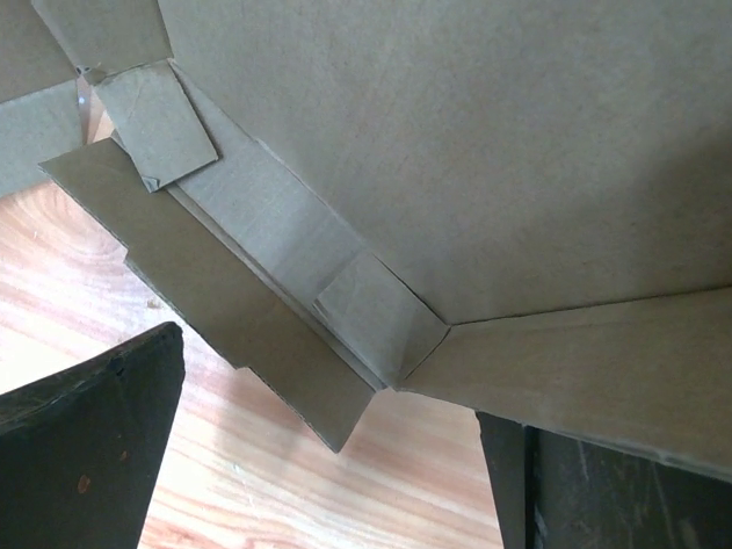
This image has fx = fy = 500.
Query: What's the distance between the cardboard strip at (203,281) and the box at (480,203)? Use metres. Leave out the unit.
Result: 0.086
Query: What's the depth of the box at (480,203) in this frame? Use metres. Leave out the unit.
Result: 0.100
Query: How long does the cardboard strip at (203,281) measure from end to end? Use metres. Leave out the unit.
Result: 0.123
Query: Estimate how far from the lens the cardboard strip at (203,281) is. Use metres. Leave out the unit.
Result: 0.148
